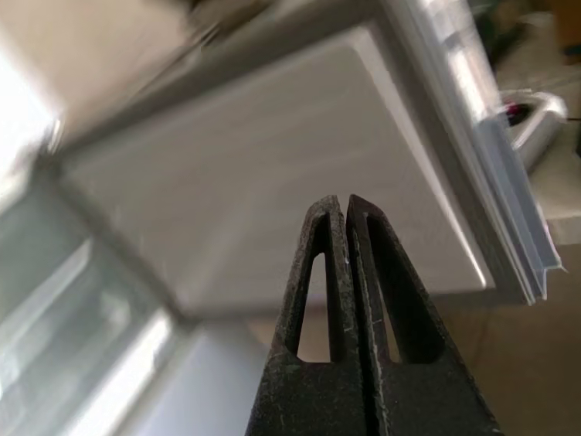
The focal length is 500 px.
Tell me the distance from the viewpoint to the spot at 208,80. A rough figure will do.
0.48 m from the camera.
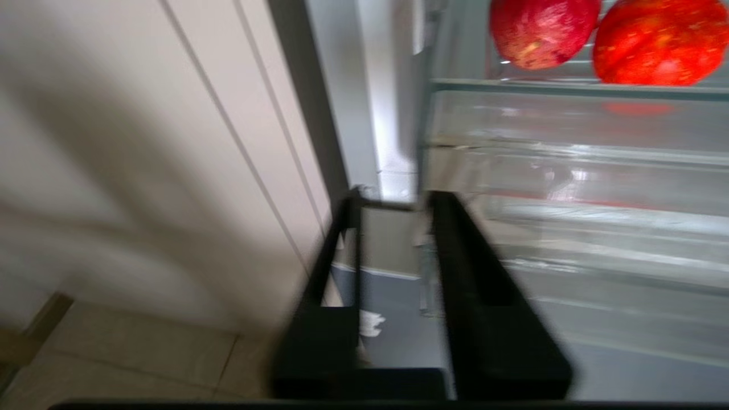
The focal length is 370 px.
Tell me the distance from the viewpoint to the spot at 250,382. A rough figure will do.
0.93 m from the camera.
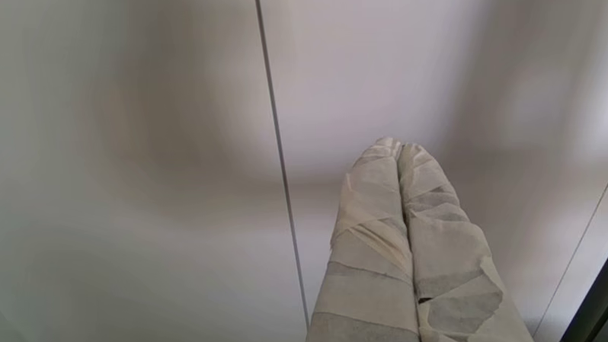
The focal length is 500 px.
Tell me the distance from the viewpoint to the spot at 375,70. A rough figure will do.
0.52 m from the camera.
